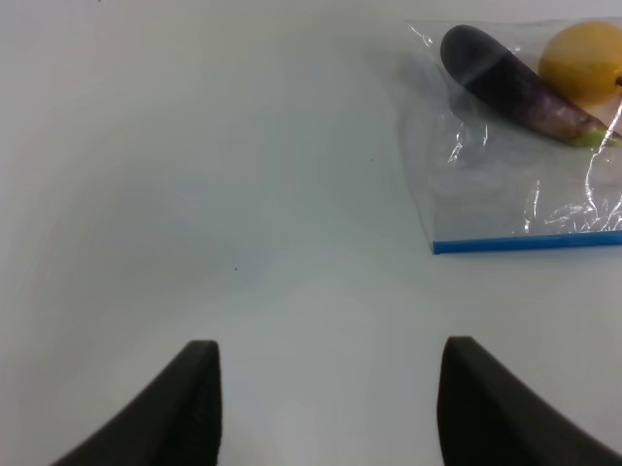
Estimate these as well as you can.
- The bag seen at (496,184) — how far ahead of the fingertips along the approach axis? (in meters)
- About 0.306 m, forward only.
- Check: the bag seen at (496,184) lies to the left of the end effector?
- No.
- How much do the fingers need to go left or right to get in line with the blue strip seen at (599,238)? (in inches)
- 7.3 in right, roughly.
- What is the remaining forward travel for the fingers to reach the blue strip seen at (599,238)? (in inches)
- 10.3 in in the pointing direction.
